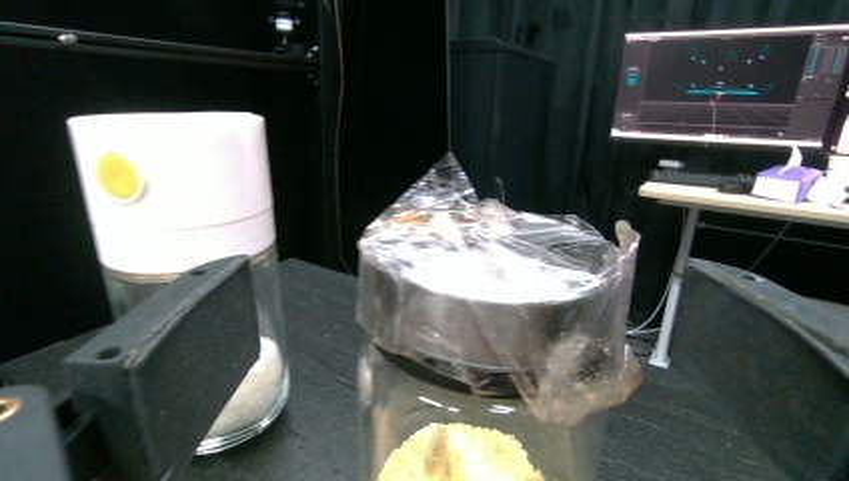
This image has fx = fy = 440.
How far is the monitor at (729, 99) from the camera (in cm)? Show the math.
Physical size ≈ 35.2 cm
Edge pixels: (726, 144), (735, 28)
Apparent size = √((735 - 726)² + (144 - 28)²) = 116 px
Depth = focal length · physical size / apparent size = 440 · 35.2 / 116 = 133.5 cm
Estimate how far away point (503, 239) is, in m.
0.088
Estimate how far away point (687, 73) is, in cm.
142.1
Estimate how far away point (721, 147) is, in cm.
143.0
